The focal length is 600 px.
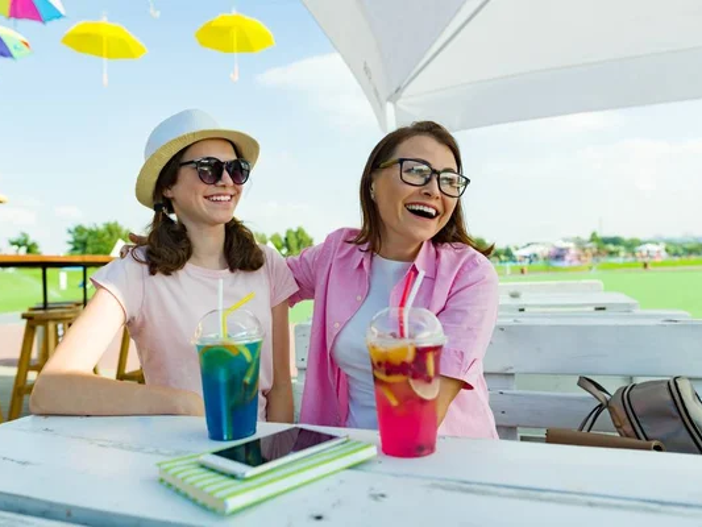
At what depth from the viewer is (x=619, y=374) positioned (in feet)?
6.40

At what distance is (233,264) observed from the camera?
1681mm

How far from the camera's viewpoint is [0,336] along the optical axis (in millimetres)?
10939

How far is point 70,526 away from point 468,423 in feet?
3.40

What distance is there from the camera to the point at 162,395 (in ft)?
3.95

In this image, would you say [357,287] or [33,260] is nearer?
[357,287]

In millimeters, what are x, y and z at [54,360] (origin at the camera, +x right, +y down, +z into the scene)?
(-643, 210, 1274)

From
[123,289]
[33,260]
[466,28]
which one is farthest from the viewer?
[33,260]

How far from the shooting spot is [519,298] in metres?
3.73

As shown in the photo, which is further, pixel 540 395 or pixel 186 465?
pixel 540 395

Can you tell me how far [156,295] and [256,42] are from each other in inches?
234

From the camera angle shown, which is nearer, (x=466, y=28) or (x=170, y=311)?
(x=170, y=311)

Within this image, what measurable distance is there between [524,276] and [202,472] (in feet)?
35.6

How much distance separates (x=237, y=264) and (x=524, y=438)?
132 cm

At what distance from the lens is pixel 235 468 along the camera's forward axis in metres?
0.77

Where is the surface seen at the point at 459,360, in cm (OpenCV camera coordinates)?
(22, 20, 123)

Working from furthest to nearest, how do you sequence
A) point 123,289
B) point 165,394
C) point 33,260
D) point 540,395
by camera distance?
1. point 33,260
2. point 540,395
3. point 123,289
4. point 165,394

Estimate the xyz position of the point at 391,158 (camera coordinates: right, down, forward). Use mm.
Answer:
(114, -294, 1676)

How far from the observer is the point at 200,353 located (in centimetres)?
97

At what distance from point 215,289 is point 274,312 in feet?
0.67

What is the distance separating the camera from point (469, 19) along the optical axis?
9.07 feet

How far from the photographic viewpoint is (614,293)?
3.94m

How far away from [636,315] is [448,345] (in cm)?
146
